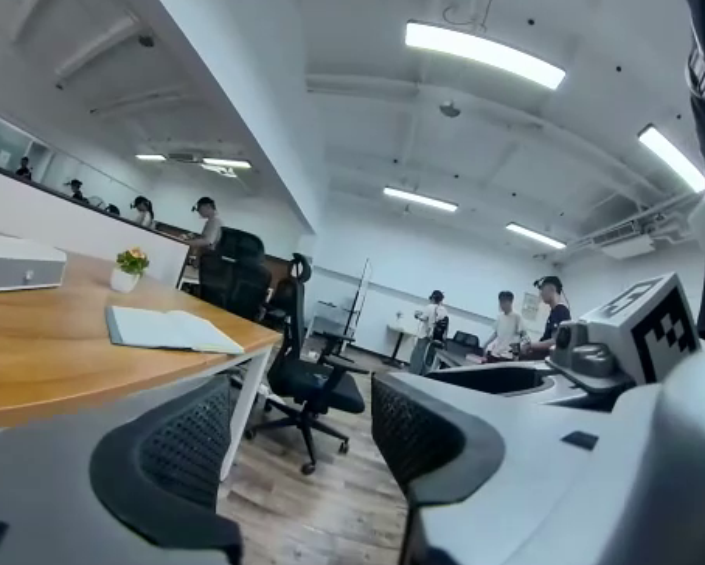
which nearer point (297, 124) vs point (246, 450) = Point (246, 450).
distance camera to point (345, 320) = 473 centimetres.
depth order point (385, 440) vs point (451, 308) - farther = Point (451, 308).
